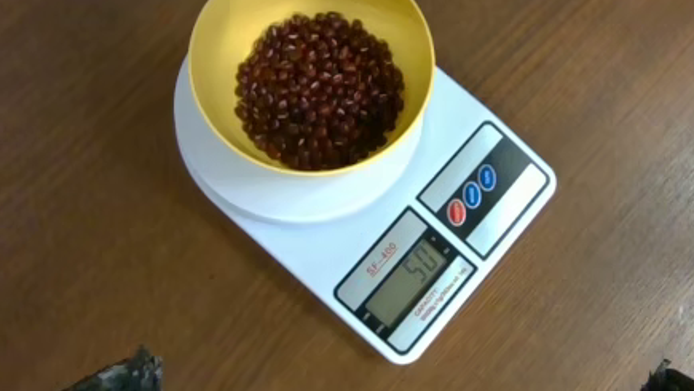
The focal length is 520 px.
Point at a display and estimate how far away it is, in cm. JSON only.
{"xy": [425, 262], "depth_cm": 30.5}
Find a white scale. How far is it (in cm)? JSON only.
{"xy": [393, 233], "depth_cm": 30.4}
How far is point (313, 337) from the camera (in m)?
0.310
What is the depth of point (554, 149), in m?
0.345
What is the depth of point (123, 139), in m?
0.326
